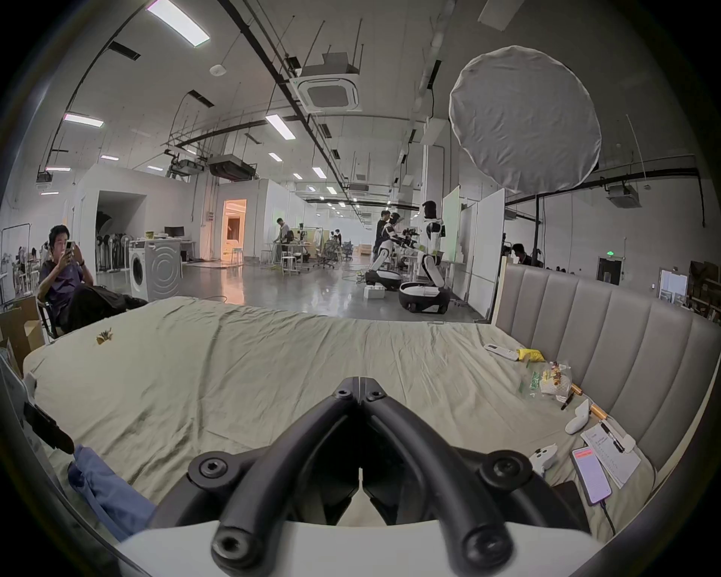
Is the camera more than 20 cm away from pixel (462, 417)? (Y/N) Y
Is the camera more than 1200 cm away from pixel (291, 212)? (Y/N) N
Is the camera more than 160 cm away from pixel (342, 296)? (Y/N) Y
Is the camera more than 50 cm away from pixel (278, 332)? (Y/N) Y
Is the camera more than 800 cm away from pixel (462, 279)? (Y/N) N
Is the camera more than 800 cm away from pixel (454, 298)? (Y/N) N
